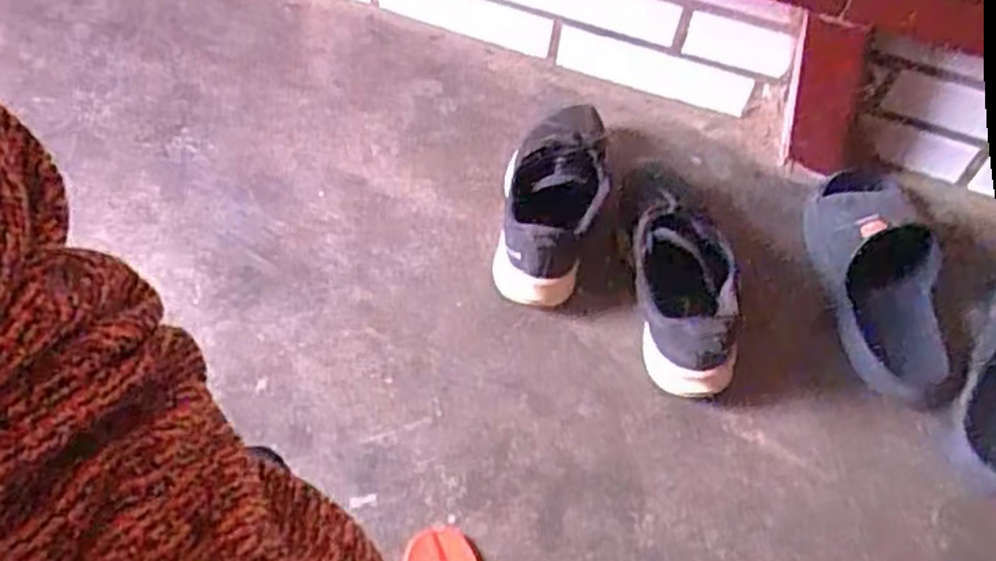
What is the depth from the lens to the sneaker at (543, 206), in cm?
89.6
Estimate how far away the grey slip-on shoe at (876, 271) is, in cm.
86.9
